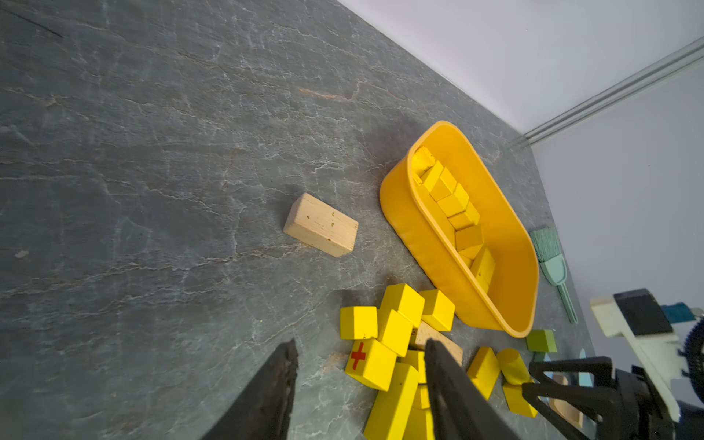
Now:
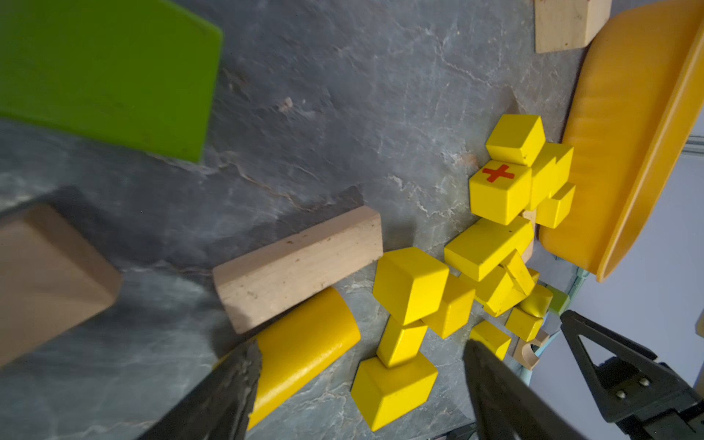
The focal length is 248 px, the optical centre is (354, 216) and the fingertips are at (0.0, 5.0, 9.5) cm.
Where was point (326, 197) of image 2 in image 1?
out of view
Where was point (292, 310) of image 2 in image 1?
out of view
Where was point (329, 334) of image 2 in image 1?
out of view
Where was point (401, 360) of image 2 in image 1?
out of view
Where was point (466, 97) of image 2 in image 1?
[297, 336]
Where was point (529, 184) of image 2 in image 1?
[383, 347]
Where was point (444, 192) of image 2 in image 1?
[328, 402]
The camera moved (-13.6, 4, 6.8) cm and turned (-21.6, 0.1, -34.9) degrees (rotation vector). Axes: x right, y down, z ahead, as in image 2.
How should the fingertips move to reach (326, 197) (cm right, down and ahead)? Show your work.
Match in image 1: out of view, so can't triangulate
Estimated depth ≈ 11.8 cm
Right of the camera = (x − centre x) × depth / focal length = (326 − 354) × 11.8 / 248 = -1.3 cm
Down from the camera = (y − centre y) × depth / focal length = (197 − 216) × 11.8 / 248 = -0.9 cm
From the fingertips = (right, down, depth) − fingertips = (-1.3, -0.9, 11.8) − (0.0, 5.0, 9.5) = (-1.3, -5.9, 2.3) cm
Between the fingers? no
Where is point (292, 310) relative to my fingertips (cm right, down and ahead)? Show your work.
Match in image 1: out of view, so can't triangulate
Estimated depth ≈ 11.7 cm
Right of the camera ≈ -3.0 cm
Down from the camera ≈ 4.1 cm
From the fingertips = (right, down, depth) − fingertips = (-3.0, 4.1, 11.7) − (0.0, 5.0, 9.5) = (-3.0, -0.9, 2.2) cm
Between the fingers? no
